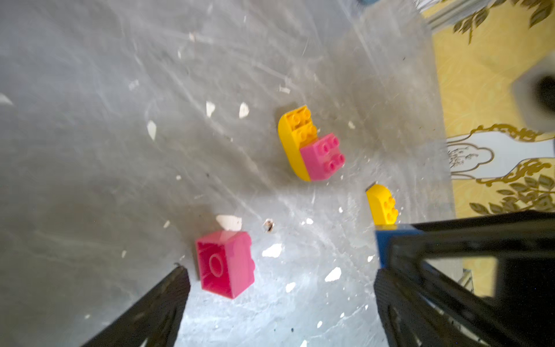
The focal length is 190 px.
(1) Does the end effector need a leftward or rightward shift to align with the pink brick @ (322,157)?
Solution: right
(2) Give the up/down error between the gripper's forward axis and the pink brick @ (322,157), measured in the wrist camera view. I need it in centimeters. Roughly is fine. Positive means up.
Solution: 2
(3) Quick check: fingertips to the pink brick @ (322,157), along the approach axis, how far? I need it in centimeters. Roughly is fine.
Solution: 9
